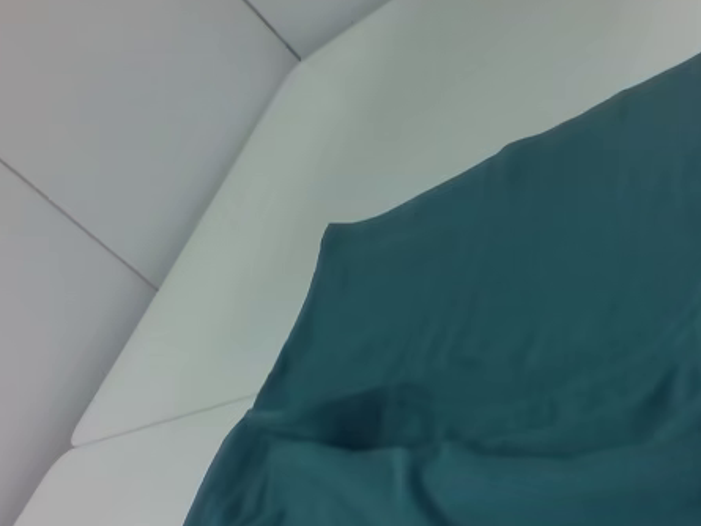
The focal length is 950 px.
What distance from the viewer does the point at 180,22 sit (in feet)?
3.691

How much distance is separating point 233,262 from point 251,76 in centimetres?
35.2

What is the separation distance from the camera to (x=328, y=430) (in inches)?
22.63

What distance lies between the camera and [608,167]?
54.6 centimetres

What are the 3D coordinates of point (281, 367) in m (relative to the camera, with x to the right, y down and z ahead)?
(-0.049, 0.075, 0.677)

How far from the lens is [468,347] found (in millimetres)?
527

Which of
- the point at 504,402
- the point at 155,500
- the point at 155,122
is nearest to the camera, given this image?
the point at 504,402

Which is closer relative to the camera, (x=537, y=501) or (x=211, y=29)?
(x=537, y=501)

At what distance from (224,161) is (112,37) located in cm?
18.3

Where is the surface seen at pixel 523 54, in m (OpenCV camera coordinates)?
(0.133, -0.160, 0.742)

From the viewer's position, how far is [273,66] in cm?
120.8

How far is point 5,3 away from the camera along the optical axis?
0.986 meters

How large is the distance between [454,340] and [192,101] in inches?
26.39

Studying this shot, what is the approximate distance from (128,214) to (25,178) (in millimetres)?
114

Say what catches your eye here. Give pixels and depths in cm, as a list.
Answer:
- shirt (556, 474): 41.2 cm

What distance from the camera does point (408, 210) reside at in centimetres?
70.1

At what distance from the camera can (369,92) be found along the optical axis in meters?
0.953

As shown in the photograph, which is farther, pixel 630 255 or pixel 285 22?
pixel 285 22
